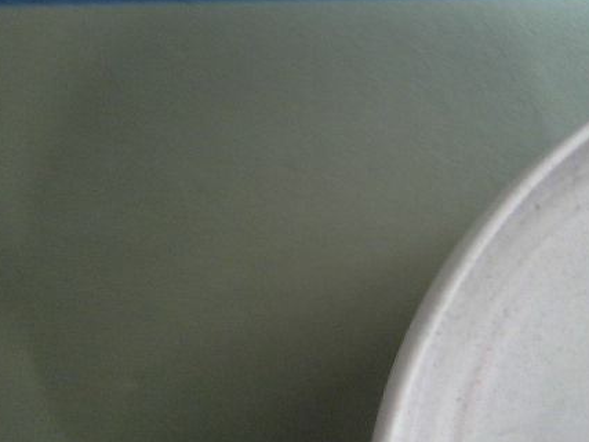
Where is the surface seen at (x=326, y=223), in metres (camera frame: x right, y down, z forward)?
(0.012, 0.001, 0.246)

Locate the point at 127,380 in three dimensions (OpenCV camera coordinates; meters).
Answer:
(-0.057, 0.054, 0.224)

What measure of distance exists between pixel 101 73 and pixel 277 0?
67mm

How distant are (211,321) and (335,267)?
0.170 ft

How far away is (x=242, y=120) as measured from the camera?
227 mm

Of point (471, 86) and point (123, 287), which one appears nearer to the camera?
point (123, 287)

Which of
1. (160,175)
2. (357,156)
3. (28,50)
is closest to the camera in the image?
(28,50)

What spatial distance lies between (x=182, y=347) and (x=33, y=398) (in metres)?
0.049

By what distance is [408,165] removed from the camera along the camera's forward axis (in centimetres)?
25.6

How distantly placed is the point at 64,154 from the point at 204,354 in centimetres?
8.5

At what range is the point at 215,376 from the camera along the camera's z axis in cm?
23.6

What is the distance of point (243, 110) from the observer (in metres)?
0.226

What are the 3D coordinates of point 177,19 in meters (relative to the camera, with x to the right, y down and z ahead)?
(-0.039, -0.067, 0.213)

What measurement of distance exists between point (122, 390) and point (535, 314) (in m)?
0.140

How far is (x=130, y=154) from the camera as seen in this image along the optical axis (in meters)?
0.213

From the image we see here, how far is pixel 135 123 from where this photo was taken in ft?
0.698

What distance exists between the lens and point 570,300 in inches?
8.16

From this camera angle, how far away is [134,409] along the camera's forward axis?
0.742 ft

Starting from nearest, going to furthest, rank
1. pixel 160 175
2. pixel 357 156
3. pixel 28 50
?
pixel 28 50 → pixel 160 175 → pixel 357 156

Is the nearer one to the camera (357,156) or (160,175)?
(160,175)

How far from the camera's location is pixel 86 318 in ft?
0.708

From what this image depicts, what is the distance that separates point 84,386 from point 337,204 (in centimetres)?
10.9

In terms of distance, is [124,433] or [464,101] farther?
[464,101]
